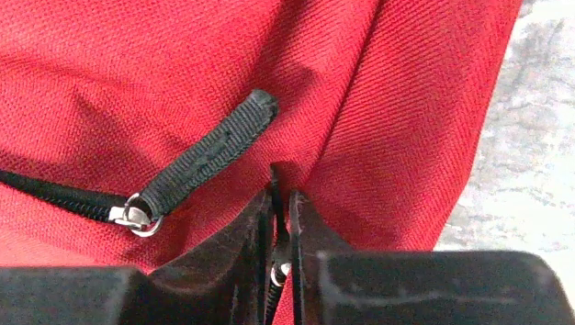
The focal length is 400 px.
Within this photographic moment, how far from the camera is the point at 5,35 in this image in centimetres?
10.0

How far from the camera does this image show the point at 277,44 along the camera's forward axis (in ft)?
0.399

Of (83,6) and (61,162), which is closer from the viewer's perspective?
(83,6)

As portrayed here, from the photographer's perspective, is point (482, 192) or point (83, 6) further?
point (482, 192)

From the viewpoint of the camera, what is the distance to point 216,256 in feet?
0.273

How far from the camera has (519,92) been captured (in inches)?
5.19

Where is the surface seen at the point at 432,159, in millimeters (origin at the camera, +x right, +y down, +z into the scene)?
(49, -1, 134)

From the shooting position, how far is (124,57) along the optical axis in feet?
0.355

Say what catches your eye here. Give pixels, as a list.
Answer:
- small metal ring (135,215)

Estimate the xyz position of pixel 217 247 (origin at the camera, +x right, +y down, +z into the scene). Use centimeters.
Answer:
(-1.5, 1.9, 8.9)

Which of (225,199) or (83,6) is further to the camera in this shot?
(225,199)

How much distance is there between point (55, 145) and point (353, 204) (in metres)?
0.101

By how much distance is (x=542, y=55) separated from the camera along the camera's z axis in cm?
12.6

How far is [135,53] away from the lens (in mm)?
108

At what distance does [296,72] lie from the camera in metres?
0.126

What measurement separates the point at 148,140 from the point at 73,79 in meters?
0.029

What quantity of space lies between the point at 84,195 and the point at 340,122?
86mm

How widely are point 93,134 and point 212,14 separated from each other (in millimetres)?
55
